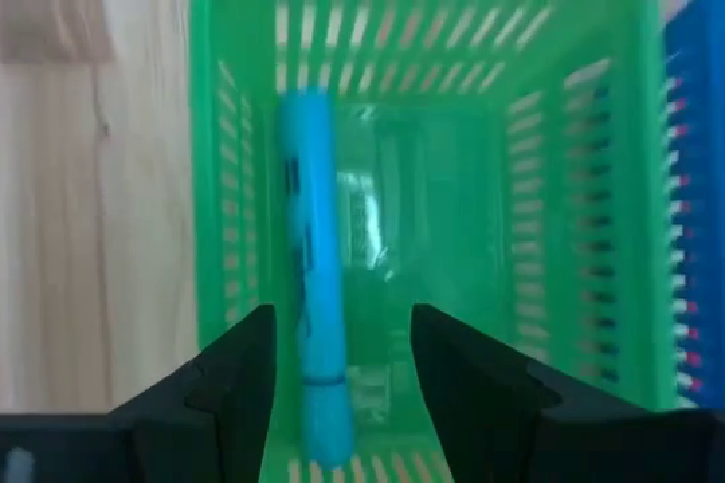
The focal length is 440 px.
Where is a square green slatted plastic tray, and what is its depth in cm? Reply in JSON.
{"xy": [505, 181], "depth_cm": 15.5}
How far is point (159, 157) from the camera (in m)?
0.155
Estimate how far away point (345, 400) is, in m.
0.137
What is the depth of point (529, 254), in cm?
14.9
